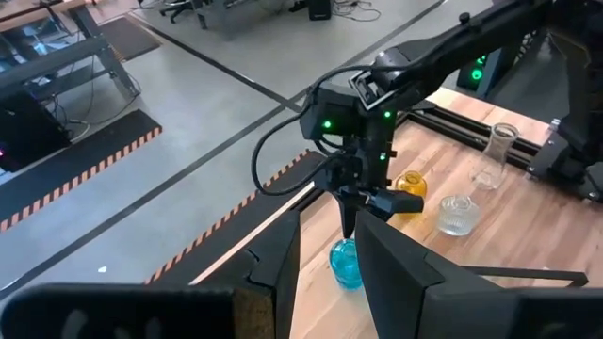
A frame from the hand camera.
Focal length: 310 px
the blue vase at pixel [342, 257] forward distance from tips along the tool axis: 13 inches.
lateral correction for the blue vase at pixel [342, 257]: Right.
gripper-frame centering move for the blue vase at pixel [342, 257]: Right 2 inches, then down 10 inches.
